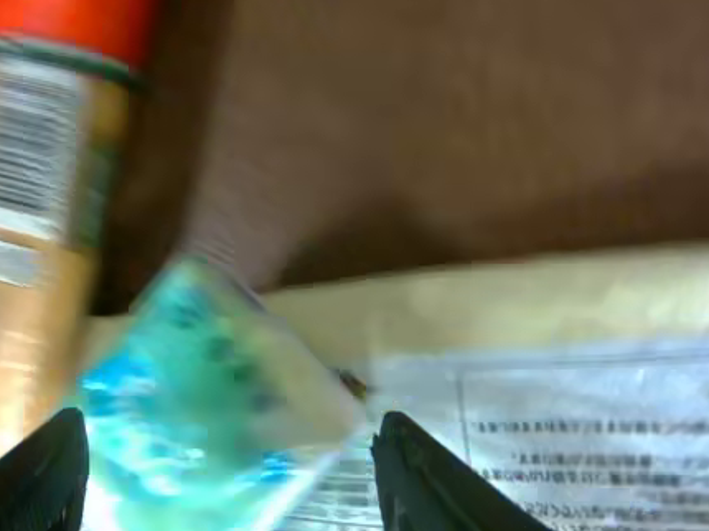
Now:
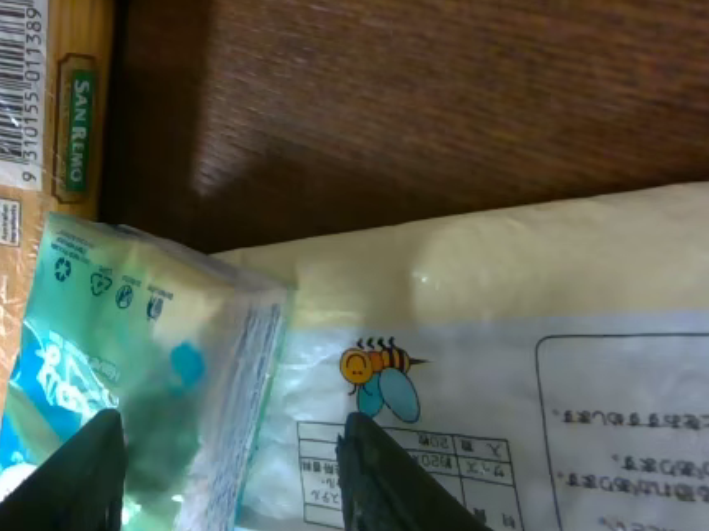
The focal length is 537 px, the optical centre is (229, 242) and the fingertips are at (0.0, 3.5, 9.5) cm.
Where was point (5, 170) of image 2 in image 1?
[26, 221]
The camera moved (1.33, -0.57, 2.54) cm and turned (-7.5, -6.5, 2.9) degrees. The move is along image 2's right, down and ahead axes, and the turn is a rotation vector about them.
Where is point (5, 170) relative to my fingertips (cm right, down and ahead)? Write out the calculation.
Match in image 1: (26, 221)
Lens distortion: small
Corrected for the turn = (26, 221) rotated by (7.5, 6.5, -2.9) degrees = (89, 160)
Parallax in x = 89 - 5 = 84 px
Pixels from centre = 89 - 229 = -140 px
Depth = (focal length * move right - pixels from centre * move ahead) / parallax = (537 * 1.33 - (-140) * 2.54) / 84 = (714.21 - (-355.6)) / 84 = 1069.81 / 84 = 12.7 cm
Right of the camera = (x - centre x) * depth / focal length = (5 - 229) * 12.7 / 537 = -5.3 cm
Down from the camera = (y - centre y) * depth / focal length = (170 - 242) * 12.7 / 537 = -1.7 cm
From the fingertips = (right, down, depth) - fingertips = (-5.3, -1.7, 12.7) - (0.0, 3.5, 9.5) = (-5.3, -5.2, 3.2) cm
Would closing now pinch that exact spot? no
